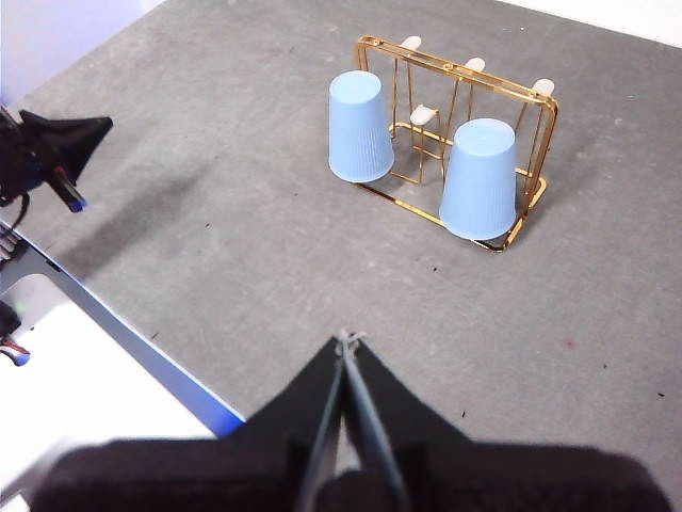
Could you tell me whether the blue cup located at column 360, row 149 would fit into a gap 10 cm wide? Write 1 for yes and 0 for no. 1
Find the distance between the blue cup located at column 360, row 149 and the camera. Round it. 54 cm
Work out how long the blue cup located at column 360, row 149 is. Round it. 12 cm
